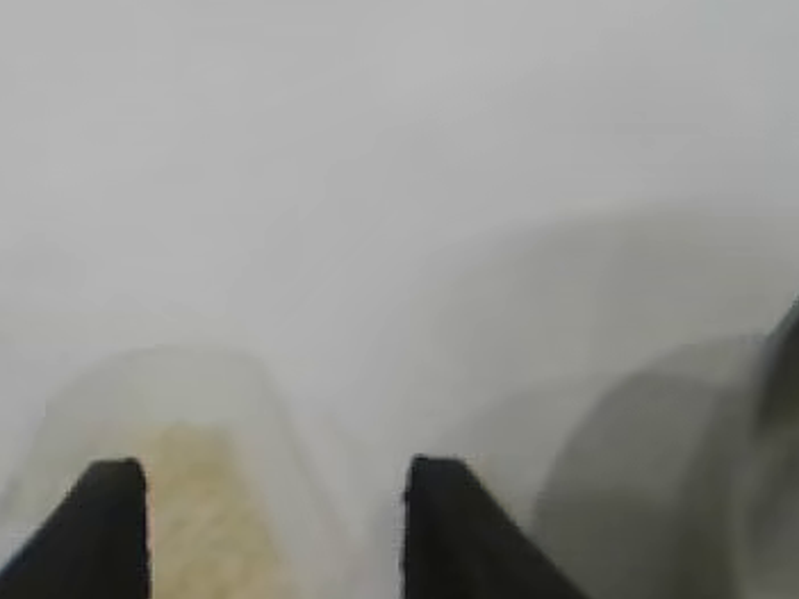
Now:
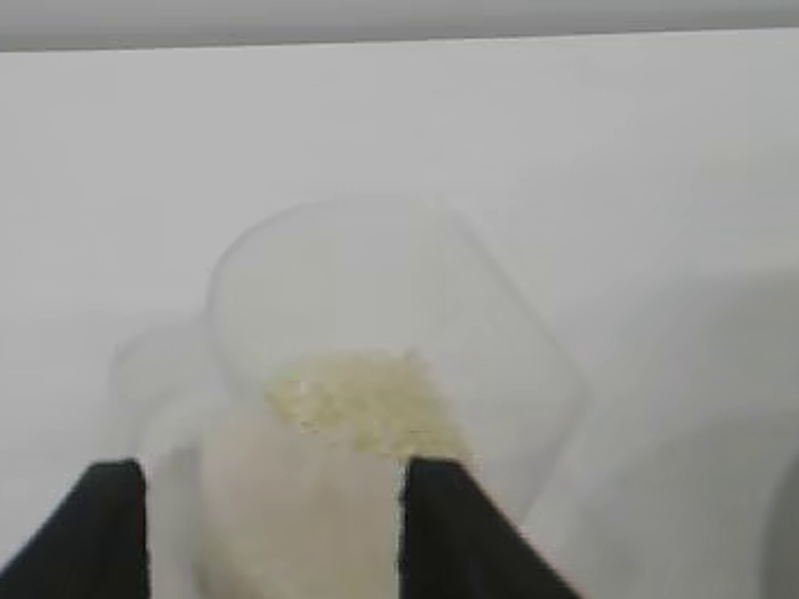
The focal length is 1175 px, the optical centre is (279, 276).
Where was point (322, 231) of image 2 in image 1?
[117, 200]
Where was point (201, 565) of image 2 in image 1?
out of view
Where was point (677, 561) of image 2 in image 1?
hidden
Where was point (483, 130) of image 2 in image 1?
[291, 45]
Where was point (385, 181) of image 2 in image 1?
[185, 123]
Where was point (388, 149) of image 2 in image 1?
[190, 78]
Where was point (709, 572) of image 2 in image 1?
hidden
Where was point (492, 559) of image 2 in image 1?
on the gripper
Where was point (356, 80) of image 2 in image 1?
out of view
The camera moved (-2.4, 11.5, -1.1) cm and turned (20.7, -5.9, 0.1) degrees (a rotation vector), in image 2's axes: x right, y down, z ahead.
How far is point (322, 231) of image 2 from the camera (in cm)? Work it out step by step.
Match in image 1: (117, 200)
Lens distortion: small
Corrected for the turn = (117, 200) rotated by (-20.7, 5.9, -0.1) degrees = (236, 635)
Parallax in y = 635 - 231 = 404 px
Pixels from centre = 635 - 276 = 359 px
Depth = (focal length * move down - pixels from centre * move ahead) / parallax = (1175 * 11.5 - 359 * (-1.1)) / 404 = (13512.5 - (-394.9)) / 404 = 13907.4 / 404 = 34.4 cm
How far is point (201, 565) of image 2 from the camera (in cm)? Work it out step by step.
Match in image 1: out of view, so can't triangulate
Estimated depth: about 25.4 cm
